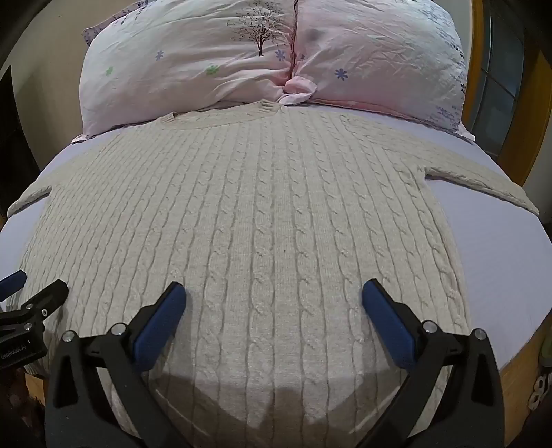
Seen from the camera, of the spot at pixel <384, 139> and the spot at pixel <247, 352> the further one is the spot at pixel <384, 139>.
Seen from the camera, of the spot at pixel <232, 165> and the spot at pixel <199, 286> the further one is the spot at pixel <232, 165>.
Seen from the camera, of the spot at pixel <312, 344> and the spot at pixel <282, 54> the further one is the spot at pixel <282, 54>.
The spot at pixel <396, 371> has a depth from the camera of 7.5 cm.
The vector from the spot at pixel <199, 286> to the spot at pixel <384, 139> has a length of 26.1 cm.
